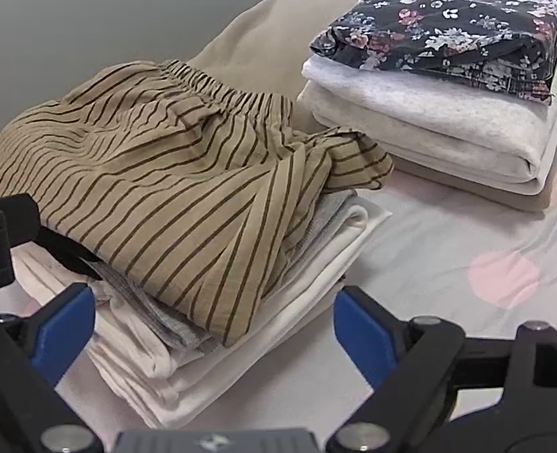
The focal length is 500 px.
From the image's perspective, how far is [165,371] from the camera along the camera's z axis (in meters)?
0.282

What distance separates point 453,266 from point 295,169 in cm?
22.2

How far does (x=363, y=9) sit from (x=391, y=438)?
483 mm

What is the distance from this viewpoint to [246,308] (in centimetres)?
27.8

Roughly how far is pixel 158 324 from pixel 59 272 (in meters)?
0.087

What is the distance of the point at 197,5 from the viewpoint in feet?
4.730

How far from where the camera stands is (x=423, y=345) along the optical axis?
0.286 feet

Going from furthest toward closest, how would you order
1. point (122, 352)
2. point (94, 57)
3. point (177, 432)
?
point (94, 57), point (122, 352), point (177, 432)

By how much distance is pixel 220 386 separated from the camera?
326 millimetres

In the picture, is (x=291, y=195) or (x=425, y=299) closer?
(x=291, y=195)

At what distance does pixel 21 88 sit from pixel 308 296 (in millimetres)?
1157

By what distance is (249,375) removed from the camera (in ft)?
1.377

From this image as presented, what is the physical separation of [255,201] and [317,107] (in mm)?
235

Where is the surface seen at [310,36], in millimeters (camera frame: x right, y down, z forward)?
(45, -249, 628)

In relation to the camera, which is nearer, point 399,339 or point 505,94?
point 399,339

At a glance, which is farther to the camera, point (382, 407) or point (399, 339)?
point (399, 339)

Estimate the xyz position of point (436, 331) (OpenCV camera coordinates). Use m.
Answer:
(0.031, 0.021, 0.093)

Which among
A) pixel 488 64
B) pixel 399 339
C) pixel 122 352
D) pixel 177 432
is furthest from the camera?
pixel 488 64

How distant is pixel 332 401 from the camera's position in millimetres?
394

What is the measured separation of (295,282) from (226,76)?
37.0cm

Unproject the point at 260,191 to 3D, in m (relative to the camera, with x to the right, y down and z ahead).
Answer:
(-0.011, -0.021, 0.302)

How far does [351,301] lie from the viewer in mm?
122

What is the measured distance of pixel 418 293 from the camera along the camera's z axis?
445 mm
